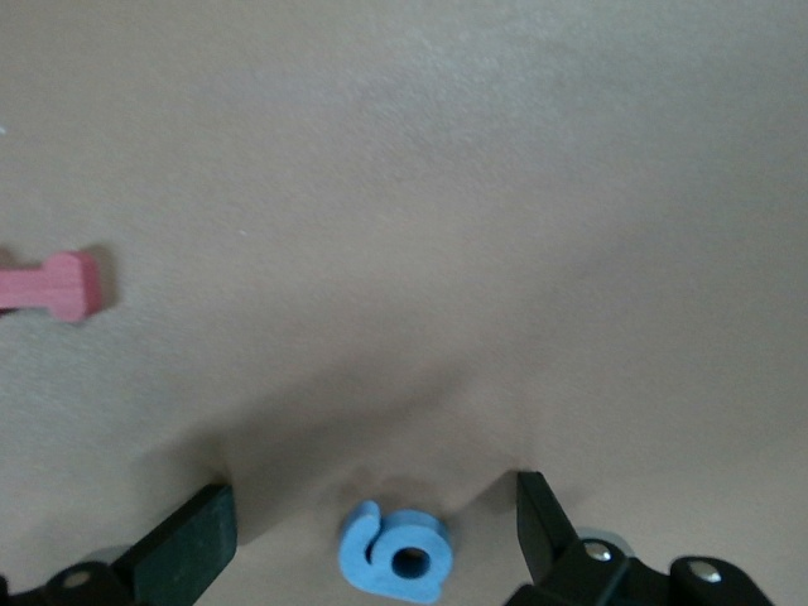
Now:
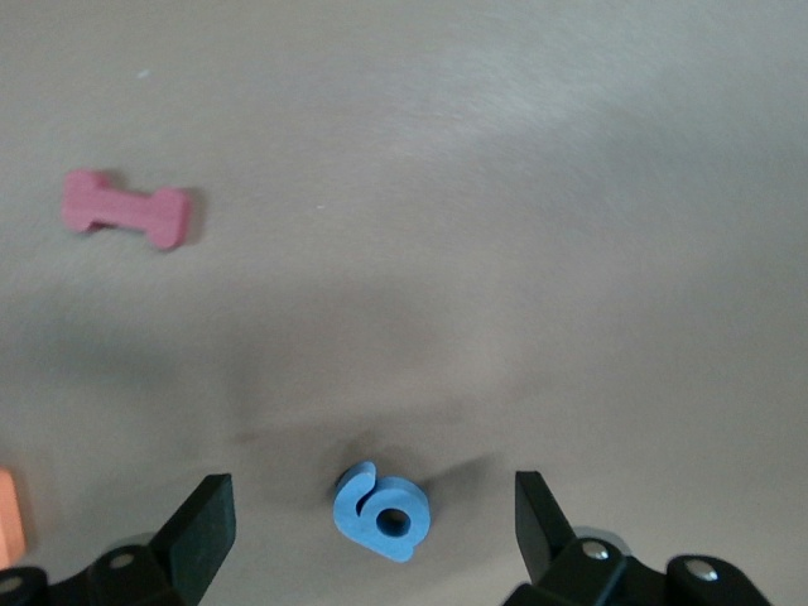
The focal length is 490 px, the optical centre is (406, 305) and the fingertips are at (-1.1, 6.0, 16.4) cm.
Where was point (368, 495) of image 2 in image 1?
[375, 538]
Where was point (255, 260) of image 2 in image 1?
[184, 309]
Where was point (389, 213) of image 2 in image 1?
[322, 222]
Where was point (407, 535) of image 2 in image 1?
[429, 573]
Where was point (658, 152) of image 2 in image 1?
[608, 81]
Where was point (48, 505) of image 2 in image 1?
out of view
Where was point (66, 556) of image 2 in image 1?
out of view
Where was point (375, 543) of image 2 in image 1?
[396, 589]
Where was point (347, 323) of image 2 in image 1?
[307, 355]
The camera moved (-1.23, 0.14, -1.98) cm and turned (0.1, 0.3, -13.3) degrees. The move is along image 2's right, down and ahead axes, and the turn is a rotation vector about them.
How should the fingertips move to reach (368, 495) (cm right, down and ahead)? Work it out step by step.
In image 1: (375, 538)
Lens distortion: small
Without the rotation = (375, 538) rotated by (-0.1, -0.3, 13.3) degrees = (319, 525)
Disparity in x = 319 - 368 = -49 px
Pixels from centre = 319 - 406 = -87 px
Depth = (focal length * move right - pixels from centre * move ahead) / disparity = (490 * (-1.23) - (-87) * (-1.98)) / (-49) = (-602.7 - 172.26) / (-49) = -774.96 / (-49) = 15.8 cm
Right of the camera = (x - centre x) * depth / focal length = (368 - 406) * 15.8 / 490 = -1.2 cm
Down from the camera = (y - centre y) * depth / focal length = (495 - 305) * 15.8 / 490 = 6.1 cm
From the fingertips = (right, down, depth) - fingertips = (-1.2, 6.1, 15.8) - (-1.1, 6.0, 16.4) = (-0.1, 0.1, -0.6) cm
Between the fingers? yes
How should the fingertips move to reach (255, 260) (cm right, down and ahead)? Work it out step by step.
In image 1: (184, 309)
Lens distortion: small
Without the rotation = (184, 309) rotated by (-0.1, -0.3, 13.3) degrees = (186, 258)
Disparity in x = 186 - 255 = -69 px
Pixels from centre = 186 - 406 = -220 px
Depth = (focal length * move right - pixels from centre * move ahead) / disparity = (490 * (-1.23) - (-220) * (-1.98)) / (-69) = (-602.7 - 435.6) / (-69) = -1038.3 / (-69) = 15.0 cm
Right of the camera = (x - centre x) * depth / focal length = (255 - 406) * 15.0 / 490 = -4.6 cm
Down from the camera = (y - centre y) * depth / focal length = (260 - 305) * 15.0 / 490 = -1.4 cm
From the fingertips = (right, down, depth) - fingertips = (-4.6, -1.4, 15.0) - (-1.1, 6.0, 16.4) = (-3.5, -7.4, -1.4) cm
Between the fingers? no
